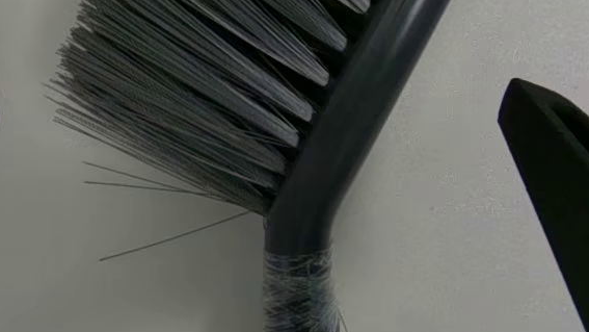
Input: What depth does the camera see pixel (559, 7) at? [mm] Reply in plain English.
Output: Around 178 millimeters.
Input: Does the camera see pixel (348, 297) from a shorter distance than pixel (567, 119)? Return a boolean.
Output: False
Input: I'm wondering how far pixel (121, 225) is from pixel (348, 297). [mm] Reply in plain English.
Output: Roughly 68 millimeters in a straight line.
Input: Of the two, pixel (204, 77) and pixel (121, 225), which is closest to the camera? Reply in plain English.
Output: Going with pixel (204, 77).
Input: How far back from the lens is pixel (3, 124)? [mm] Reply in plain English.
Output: Somewhere near 191 millimeters.
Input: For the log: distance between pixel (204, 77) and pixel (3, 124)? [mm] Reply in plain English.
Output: roughly 82 millimeters
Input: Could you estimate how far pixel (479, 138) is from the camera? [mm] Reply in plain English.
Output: I'd estimate 184 millimeters.
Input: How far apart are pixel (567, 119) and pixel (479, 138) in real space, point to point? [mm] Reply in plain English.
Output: Just about 69 millimeters.
